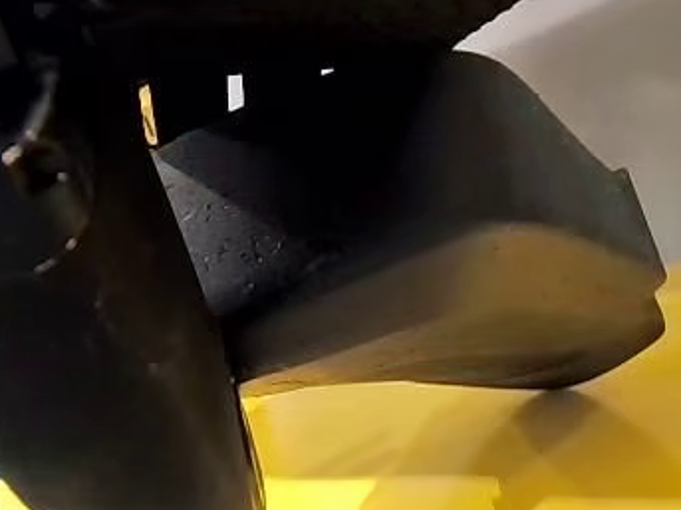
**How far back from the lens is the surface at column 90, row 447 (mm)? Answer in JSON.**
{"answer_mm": 66}

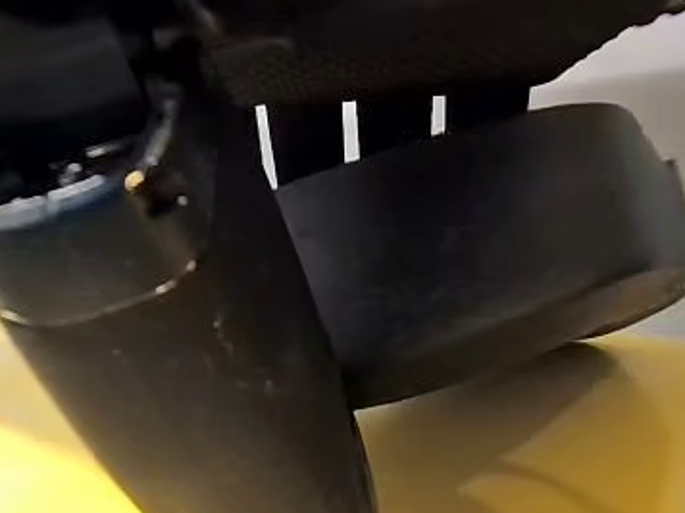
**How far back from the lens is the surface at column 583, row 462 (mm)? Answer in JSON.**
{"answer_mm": 146}

